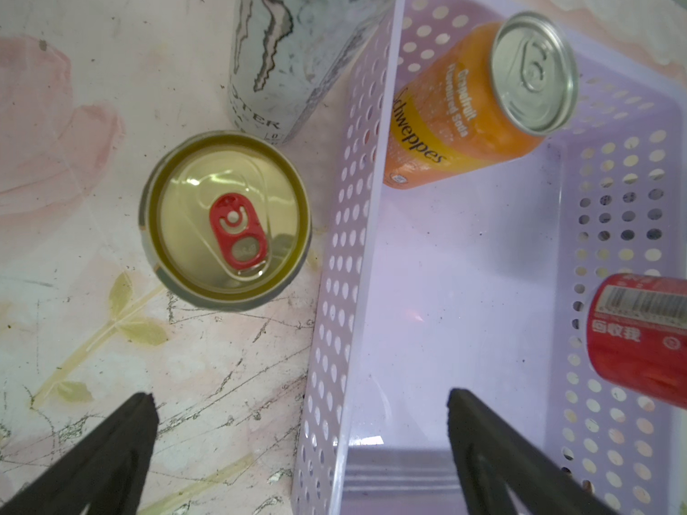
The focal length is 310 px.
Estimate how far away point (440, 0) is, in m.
0.180
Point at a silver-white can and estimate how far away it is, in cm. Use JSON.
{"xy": [308, 15], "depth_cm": 9.8}
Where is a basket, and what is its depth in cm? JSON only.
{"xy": [468, 264], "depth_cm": 26.6}
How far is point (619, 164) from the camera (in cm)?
26.0
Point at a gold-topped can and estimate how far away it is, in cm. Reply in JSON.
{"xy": [223, 219], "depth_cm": 10.3}
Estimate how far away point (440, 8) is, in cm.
18.5
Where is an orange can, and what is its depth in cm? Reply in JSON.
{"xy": [477, 112], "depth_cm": 14.3}
